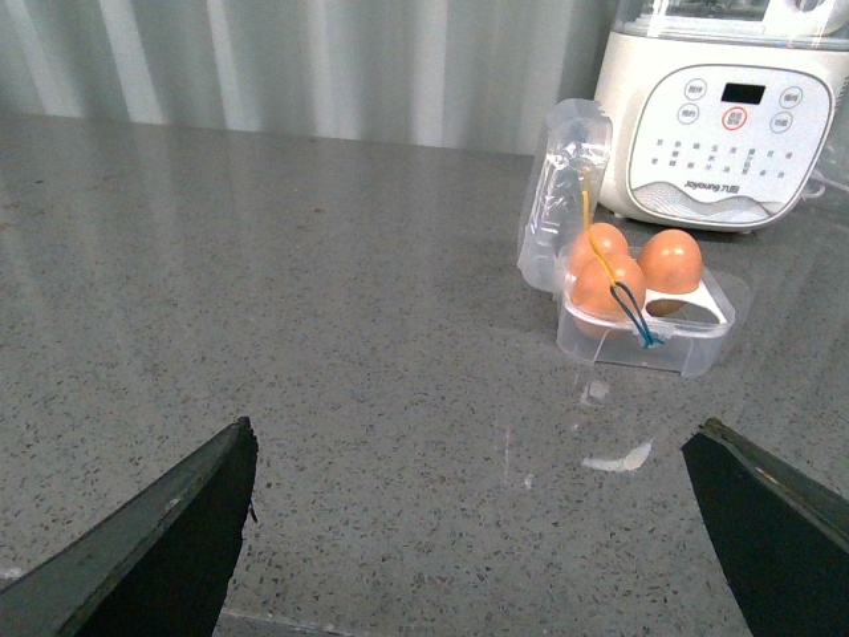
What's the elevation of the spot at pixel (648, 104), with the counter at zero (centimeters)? 12.0 cm
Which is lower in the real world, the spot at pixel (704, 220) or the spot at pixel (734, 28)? The spot at pixel (704, 220)
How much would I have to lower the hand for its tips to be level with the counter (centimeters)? 12.2 cm
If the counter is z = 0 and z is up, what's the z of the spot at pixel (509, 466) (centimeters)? 0.0 cm
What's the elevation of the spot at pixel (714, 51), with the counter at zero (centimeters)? 16.4 cm
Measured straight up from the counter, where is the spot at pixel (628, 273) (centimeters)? 5.8 cm
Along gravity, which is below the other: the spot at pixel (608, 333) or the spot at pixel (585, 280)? The spot at pixel (608, 333)
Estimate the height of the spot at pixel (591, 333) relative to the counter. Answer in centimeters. 2.3 cm
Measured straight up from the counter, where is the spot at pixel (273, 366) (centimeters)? 0.0 cm
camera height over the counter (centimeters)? 19.5 cm
